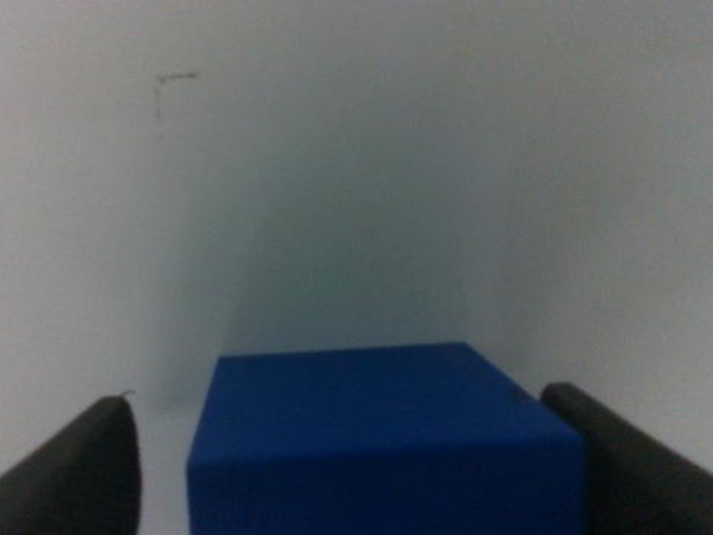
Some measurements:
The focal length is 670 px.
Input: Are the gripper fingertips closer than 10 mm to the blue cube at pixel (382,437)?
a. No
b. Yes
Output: a. No
